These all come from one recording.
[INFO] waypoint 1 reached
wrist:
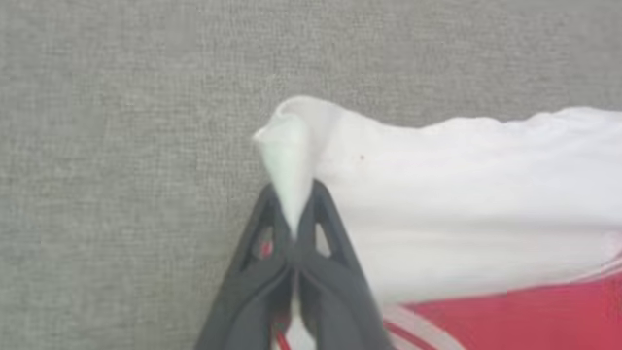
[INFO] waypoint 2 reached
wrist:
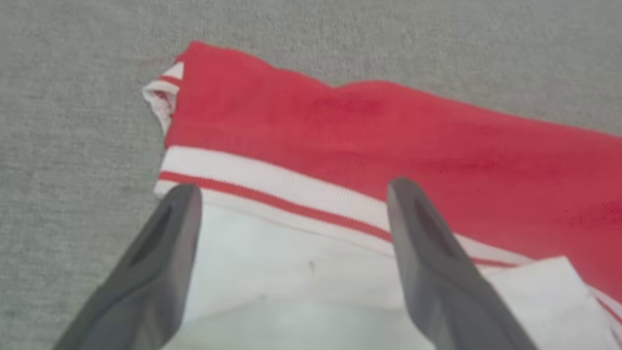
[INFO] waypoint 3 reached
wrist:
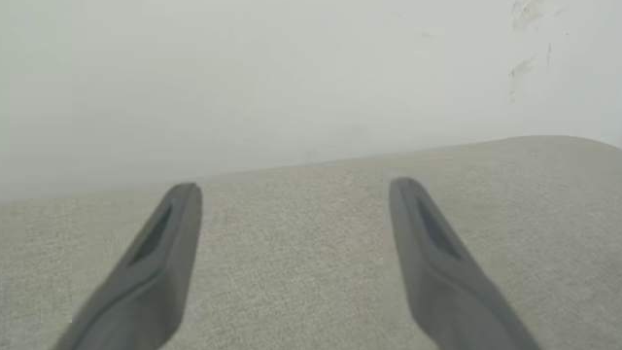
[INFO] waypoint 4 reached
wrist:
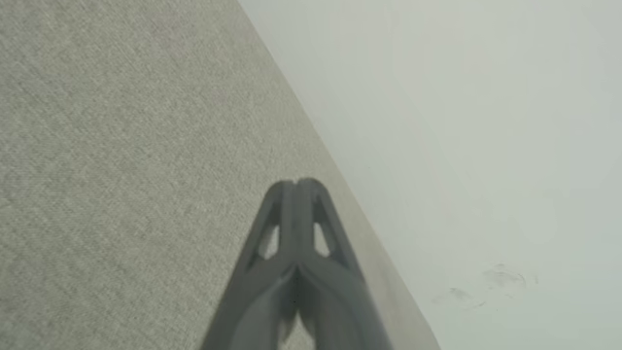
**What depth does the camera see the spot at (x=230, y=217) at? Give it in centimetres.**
~28.5 centimeters

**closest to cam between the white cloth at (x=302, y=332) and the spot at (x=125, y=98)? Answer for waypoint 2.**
the white cloth at (x=302, y=332)

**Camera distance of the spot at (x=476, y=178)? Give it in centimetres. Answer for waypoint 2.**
~19.5 centimeters

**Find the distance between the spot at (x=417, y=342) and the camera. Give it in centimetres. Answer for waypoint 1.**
~18.4 centimeters

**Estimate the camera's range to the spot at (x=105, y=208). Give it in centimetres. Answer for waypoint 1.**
~18.6 centimeters

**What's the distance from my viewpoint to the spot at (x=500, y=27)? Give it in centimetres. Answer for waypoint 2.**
~25.7 centimeters

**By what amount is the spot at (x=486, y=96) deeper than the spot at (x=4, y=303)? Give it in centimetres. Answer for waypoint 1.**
~6.9 centimeters

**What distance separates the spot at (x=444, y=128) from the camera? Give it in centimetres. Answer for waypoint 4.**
~71.0 centimeters

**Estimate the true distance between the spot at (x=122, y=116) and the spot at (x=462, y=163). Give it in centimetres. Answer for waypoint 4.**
~61.4 centimeters

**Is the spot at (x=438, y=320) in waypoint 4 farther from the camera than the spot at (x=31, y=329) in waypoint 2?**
yes

